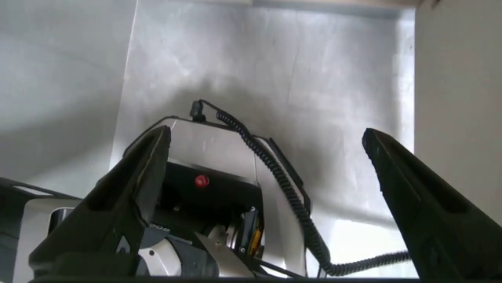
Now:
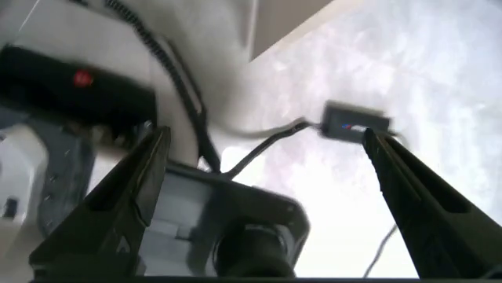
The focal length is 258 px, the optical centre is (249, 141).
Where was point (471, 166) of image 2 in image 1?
out of view
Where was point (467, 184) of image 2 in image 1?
out of view
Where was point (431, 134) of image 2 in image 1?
out of view
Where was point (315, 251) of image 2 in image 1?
out of view
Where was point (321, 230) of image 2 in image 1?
out of view
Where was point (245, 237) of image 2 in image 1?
out of view
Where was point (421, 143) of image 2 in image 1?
out of view
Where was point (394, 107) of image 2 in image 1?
out of view
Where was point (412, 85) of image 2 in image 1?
out of view
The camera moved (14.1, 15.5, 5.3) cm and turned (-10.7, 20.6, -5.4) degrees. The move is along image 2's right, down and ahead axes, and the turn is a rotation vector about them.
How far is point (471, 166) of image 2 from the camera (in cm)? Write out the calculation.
Match in image 1: out of view, so can't triangulate
Depth by eye ≈ 94.9 cm
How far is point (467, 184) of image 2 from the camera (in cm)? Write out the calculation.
Match in image 1: out of view, so can't triangulate
Depth by eye ≈ 97.1 cm
